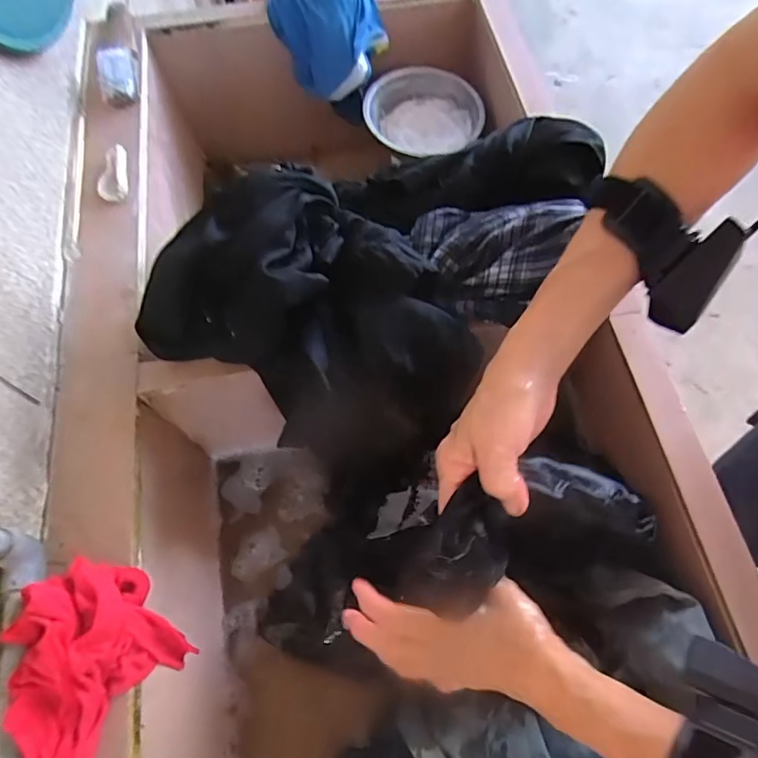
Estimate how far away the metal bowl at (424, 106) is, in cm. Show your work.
Opposite edges: (362, 112), (486, 112)
Physical span parallel to the image plane ≈ 18.3 cm
Span in pixels = 486 - 362 = 124 px
Focal length ≈ 530 px
Depth = focal length · physical span / span in pixels = 530 · 18.3 / 124 = 78.2 cm
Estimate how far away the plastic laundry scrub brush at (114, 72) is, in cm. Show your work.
Opposite edges: (117, 45), (117, 107)
Physical span parallel to the image plane ≈ 7.3 cm
Span in pixels = 107 - 45 = 62 px
Depth = focal length · physical span / span in pixels = 530 · 7.3 / 62 = 62.4 cm
